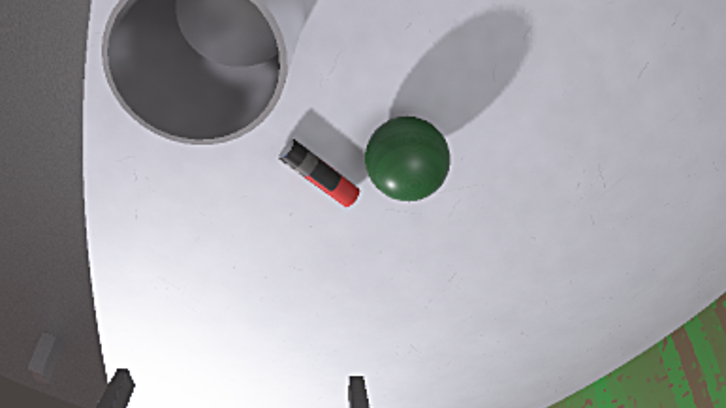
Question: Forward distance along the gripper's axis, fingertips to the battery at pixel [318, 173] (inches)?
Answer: Approximately 6.9 in.

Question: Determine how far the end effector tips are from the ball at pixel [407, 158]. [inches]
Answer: roughly 6.3 in

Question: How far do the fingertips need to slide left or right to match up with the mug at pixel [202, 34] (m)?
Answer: That's 0.041 m left.

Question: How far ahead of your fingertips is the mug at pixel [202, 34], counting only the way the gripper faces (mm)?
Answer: The mug at pixel [202, 34] is 163 mm ahead.

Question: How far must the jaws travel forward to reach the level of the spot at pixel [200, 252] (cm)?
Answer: It's 22.9 cm.

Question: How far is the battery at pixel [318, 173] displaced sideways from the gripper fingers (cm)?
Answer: For the battery at pixel [318, 173]: 3.3 cm right.

